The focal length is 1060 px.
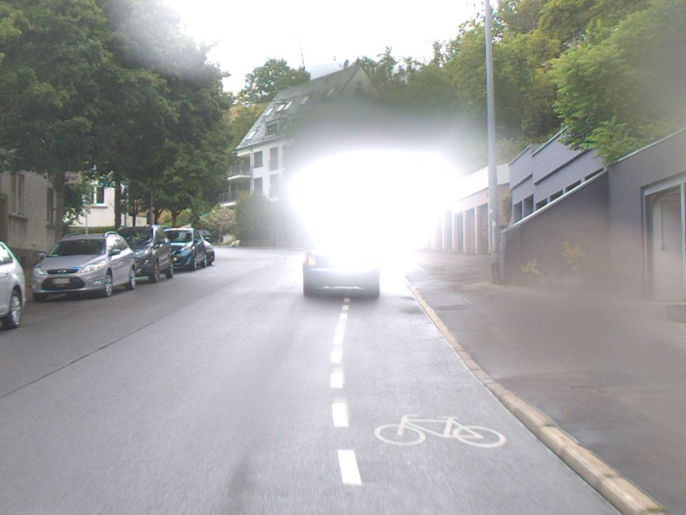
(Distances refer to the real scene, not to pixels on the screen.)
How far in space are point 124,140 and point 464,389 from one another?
25.4 meters

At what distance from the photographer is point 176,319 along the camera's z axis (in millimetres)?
17570

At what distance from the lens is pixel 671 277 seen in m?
24.5

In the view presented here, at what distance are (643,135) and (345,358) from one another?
17.1m

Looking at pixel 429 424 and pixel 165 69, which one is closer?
pixel 429 424

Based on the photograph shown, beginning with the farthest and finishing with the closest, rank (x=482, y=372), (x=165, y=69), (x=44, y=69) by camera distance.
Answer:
(x=165, y=69) > (x=44, y=69) > (x=482, y=372)

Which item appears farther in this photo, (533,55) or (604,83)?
(533,55)

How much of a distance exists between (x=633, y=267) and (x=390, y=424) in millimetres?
17919

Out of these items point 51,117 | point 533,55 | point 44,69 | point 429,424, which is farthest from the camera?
point 533,55

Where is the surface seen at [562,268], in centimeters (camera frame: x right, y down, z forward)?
(548, 26, 2712)

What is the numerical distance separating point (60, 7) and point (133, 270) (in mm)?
7200

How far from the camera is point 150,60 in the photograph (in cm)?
3045

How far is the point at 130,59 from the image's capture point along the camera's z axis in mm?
30444

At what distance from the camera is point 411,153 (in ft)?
259

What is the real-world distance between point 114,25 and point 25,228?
1127 centimetres

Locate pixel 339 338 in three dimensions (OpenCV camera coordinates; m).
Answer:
(-0.05, 1.09, 14.97)

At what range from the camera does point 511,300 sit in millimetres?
21265

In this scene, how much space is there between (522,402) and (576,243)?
61.0 ft

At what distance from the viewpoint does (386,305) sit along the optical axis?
2129cm

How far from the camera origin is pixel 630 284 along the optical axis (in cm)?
2577

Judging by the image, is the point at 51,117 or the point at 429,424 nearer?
the point at 429,424

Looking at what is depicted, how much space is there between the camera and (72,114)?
27912 millimetres

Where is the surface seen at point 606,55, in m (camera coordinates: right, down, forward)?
(6.49, -4.75, 26.60)
